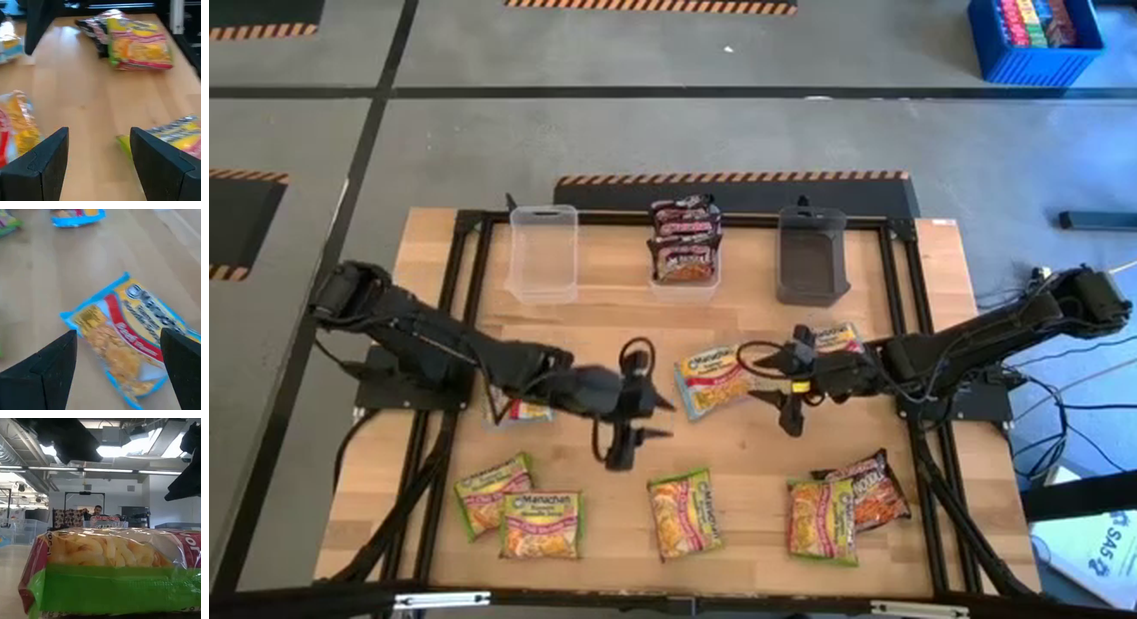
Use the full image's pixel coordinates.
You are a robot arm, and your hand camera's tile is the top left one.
**Does the TCP fall short of the yellow-green packet at pixel (x=192, y=139) after 7.3 cm along its heading? Return JSON.**
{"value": true}

**Could you work out how far sideways the hand needs to shift to line up with the yellow-green packet at pixel (x=192, y=139)? (Unit: cm) Return JSON. Use signs: + is right.**
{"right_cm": 13.8}

